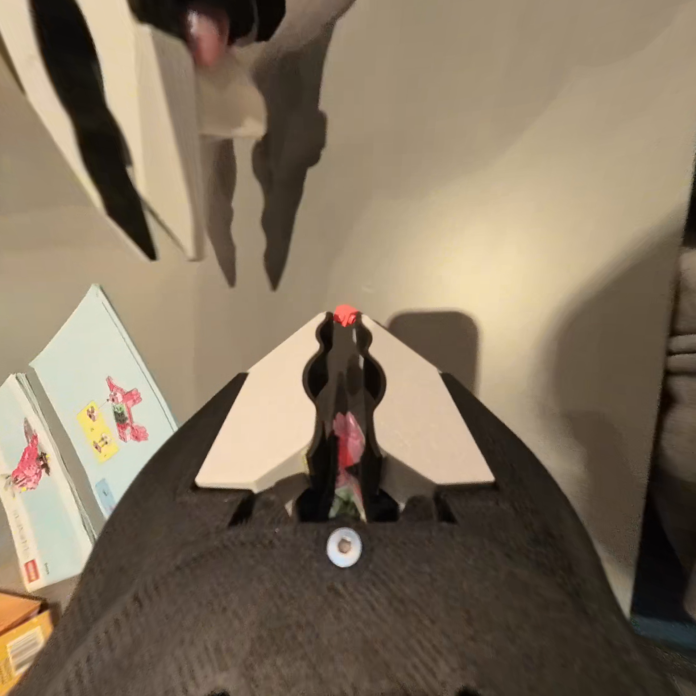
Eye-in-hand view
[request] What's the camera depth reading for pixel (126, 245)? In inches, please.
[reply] 8.7
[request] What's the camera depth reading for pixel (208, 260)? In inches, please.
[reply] 7.8
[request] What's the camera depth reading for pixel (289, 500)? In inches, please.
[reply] 2.8
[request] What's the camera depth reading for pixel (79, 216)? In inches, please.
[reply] 9.2
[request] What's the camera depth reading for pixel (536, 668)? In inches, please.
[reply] 1.5
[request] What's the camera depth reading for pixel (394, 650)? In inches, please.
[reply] 1.6
